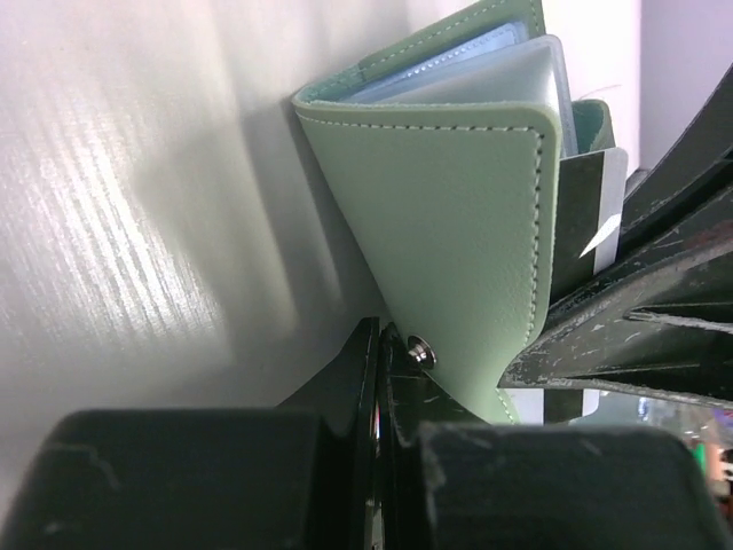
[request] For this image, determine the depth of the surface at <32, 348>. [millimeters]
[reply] 78 millimeters
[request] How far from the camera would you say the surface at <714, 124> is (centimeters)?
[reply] 11.3 centimeters
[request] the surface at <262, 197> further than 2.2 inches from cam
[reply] yep
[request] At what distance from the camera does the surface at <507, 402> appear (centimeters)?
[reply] 12.1 centimeters
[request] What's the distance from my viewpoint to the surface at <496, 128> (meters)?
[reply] 0.077 meters
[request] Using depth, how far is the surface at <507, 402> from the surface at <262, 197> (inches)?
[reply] 3.3 inches
